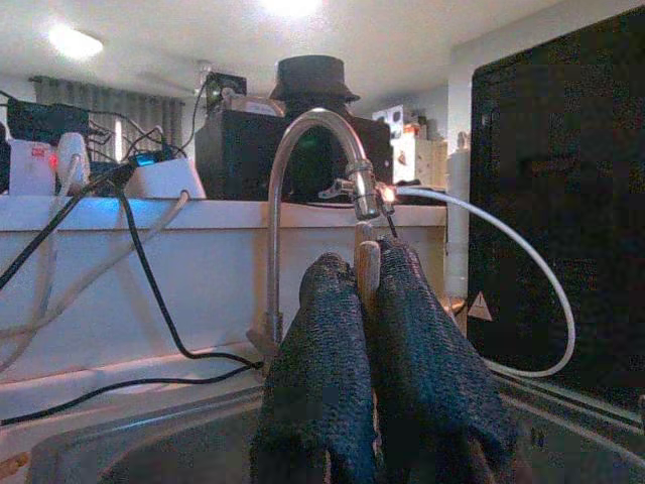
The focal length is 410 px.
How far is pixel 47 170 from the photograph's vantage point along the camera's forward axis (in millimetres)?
436

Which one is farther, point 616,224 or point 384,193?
point 616,224

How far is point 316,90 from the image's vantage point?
719 millimetres

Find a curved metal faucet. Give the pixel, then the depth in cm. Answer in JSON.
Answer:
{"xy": [275, 202], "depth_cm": 49.9}

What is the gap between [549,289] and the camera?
1.667ft

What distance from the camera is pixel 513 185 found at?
53.3 centimetres

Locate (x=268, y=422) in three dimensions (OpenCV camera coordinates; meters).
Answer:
(-0.009, 0.026, 0.060)

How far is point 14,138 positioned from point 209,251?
23.5 cm

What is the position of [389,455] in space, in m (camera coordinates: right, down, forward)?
(0.010, 0.033, 0.064)

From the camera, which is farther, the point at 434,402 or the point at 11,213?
the point at 11,213

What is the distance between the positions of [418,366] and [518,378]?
0.562m

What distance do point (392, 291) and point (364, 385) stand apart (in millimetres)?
21

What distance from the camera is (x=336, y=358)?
0.064 metres

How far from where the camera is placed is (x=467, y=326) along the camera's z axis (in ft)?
2.026

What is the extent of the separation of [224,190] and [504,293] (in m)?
0.430

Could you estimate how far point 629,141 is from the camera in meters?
0.429

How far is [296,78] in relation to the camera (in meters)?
0.722

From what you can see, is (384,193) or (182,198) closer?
(384,193)
